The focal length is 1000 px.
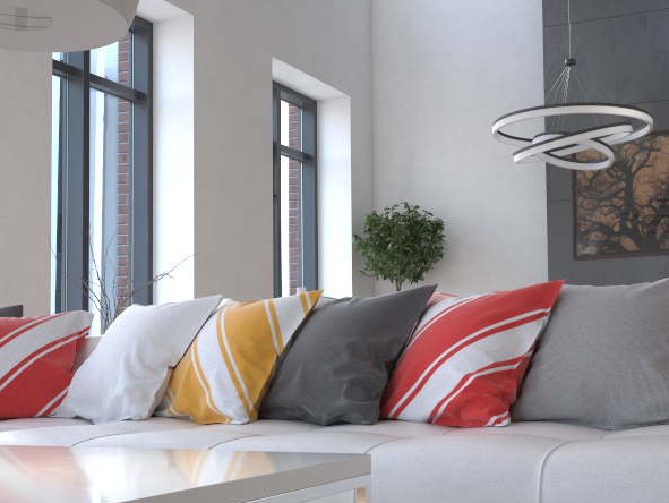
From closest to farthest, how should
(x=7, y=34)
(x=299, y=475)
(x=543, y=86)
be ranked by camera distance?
(x=299, y=475) < (x=7, y=34) < (x=543, y=86)

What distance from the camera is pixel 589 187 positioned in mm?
8050

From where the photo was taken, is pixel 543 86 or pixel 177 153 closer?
pixel 177 153

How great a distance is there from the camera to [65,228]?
6496 mm

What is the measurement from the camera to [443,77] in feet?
30.0

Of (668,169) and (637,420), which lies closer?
(637,420)

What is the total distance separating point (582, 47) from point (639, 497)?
689 cm

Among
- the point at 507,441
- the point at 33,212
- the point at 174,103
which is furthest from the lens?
the point at 174,103

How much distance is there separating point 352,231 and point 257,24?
2065 millimetres

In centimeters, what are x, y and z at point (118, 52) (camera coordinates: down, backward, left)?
(-134, -707, 146)

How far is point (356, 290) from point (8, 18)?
623cm

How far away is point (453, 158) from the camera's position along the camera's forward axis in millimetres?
9015

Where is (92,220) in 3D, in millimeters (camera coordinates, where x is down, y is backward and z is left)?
(-197, -6719, 1566)

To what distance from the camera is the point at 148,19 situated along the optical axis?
716cm

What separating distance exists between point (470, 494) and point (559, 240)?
6.37m

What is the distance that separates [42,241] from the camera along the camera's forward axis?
18.6 feet

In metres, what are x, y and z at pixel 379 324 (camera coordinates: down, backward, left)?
(0.21, -2.92, -0.13)

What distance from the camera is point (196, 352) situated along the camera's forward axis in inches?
124

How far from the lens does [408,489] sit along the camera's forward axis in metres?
2.07

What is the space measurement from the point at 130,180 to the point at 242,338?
423 cm

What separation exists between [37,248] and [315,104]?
405 cm

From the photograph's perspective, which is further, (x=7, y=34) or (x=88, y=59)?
(x=88, y=59)

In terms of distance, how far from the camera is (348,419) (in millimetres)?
2793
